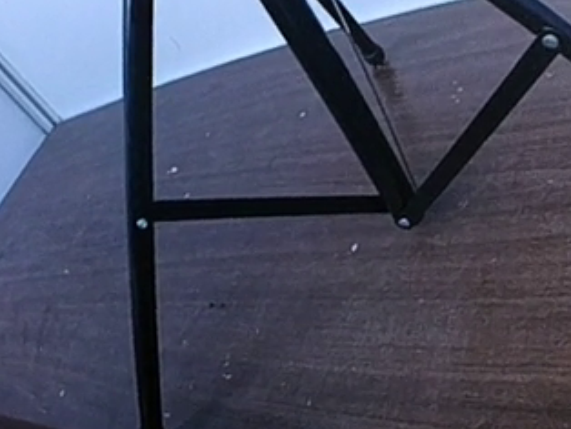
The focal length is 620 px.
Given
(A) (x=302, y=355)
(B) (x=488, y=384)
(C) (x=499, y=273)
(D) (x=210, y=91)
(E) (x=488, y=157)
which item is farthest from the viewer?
(D) (x=210, y=91)

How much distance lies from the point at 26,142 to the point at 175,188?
1.554 ft

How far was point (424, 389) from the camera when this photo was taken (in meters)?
0.296

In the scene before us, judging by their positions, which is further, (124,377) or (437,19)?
(437,19)

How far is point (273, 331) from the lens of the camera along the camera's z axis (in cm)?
37.6

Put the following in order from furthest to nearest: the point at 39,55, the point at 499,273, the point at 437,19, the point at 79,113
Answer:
the point at 79,113
the point at 39,55
the point at 437,19
the point at 499,273

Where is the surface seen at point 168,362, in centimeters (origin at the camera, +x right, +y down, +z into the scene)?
(-8.0, 10.0, 40.6)

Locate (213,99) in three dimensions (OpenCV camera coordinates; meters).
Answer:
(-0.076, -0.123, 0.647)

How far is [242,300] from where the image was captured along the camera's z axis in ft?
1.344

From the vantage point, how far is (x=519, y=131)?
15.20 inches

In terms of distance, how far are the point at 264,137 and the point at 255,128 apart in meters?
0.023

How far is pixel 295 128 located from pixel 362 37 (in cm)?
9.8

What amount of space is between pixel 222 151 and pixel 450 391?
1.098 ft

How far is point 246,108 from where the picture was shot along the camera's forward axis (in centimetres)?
59.3

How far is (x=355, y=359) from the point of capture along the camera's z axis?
33.2 centimetres

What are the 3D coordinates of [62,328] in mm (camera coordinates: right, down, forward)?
(-193, 96, 504)

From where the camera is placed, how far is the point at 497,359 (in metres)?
0.287

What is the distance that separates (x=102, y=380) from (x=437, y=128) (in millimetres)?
304

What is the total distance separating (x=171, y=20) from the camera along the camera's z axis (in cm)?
70.9

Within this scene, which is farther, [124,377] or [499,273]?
[124,377]

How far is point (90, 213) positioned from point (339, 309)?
1.162ft

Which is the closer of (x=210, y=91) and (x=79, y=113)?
(x=210, y=91)

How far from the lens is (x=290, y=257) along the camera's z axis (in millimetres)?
416
